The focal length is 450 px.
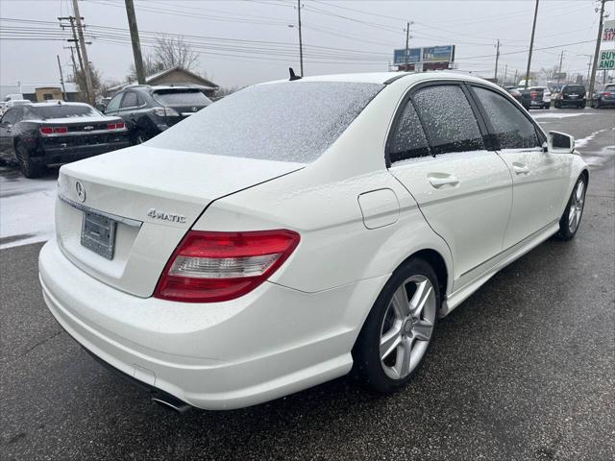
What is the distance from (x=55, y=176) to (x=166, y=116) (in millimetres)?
2439

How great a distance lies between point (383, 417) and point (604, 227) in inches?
166

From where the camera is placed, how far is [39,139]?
7.55 meters

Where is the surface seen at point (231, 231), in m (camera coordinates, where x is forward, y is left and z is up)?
(1.55, 0.27, -0.01)

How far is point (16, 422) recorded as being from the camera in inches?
83.7

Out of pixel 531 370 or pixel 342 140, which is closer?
pixel 342 140

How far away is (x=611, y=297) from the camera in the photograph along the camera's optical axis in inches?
129

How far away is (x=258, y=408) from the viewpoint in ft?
7.20

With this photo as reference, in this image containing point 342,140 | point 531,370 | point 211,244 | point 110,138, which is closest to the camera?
point 211,244

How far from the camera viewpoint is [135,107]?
9.80 m

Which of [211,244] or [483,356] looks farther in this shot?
[483,356]

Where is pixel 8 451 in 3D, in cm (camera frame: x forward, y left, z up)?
(195, 131, -97)

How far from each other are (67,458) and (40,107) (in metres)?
8.27

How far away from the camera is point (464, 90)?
9.25 ft

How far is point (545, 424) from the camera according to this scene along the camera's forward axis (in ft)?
6.68

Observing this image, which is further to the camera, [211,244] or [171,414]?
[171,414]

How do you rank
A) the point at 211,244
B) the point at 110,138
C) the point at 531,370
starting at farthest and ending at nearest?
the point at 110,138
the point at 531,370
the point at 211,244

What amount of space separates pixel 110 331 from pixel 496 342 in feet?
7.19

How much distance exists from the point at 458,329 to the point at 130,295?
2.07 meters

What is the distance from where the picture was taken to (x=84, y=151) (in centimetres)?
778

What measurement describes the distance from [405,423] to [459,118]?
68.4 inches

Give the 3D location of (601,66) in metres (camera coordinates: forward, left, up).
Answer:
(42.47, -27.99, 15.62)

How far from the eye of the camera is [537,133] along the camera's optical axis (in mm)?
3516
